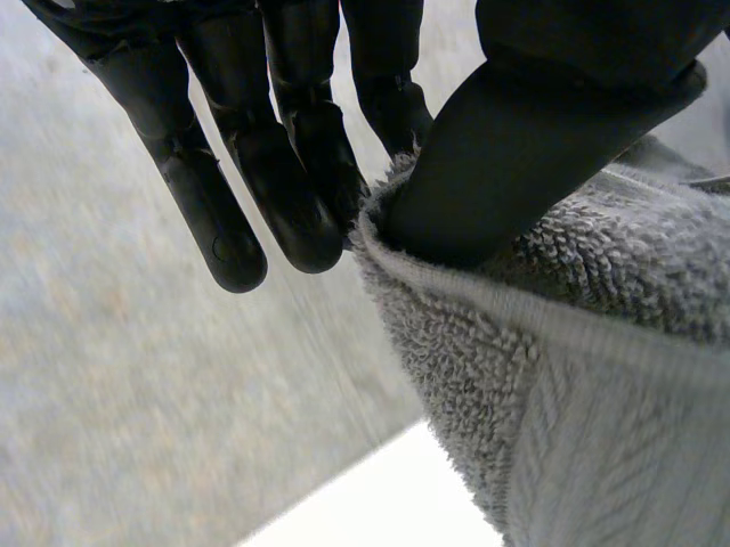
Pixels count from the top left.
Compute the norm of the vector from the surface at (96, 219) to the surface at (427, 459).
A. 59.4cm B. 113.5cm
A.
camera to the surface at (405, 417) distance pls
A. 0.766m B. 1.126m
A.
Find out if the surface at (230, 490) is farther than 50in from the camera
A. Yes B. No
B.
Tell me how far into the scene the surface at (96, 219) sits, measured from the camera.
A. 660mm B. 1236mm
A.
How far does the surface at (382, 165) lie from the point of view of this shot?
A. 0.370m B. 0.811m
B.
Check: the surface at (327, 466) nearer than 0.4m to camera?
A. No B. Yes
A.
